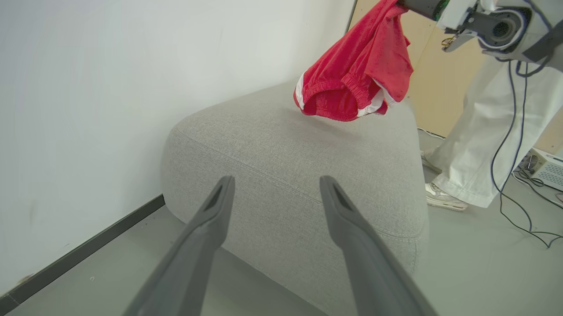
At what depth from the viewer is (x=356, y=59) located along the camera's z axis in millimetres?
355

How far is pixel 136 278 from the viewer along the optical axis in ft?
1.553

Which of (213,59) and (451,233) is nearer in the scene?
(213,59)

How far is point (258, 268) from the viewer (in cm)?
42.6

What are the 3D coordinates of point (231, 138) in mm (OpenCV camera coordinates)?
(-96, -26, 411)

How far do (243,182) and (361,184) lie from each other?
201mm

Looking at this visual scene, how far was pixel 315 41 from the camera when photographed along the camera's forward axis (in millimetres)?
1183

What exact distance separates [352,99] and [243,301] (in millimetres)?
497

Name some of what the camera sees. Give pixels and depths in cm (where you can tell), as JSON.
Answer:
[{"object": "seat", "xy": [282, 149], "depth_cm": 40.0}, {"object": "pale box", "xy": [545, 166]}, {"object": "shoe", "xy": [442, 198], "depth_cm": 91.3}]

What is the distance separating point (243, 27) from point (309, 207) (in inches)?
22.44

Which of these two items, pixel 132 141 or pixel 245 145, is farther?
pixel 132 141

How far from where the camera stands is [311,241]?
347 millimetres

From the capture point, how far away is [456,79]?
4.930 feet

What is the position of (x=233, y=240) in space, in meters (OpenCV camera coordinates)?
(-0.092, 0.171, 0.416)

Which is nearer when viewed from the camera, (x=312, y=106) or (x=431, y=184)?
(x=312, y=106)

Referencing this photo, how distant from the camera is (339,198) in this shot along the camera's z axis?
0.323 feet

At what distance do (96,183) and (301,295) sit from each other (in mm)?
482

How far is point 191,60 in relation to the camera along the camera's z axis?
1.752 feet
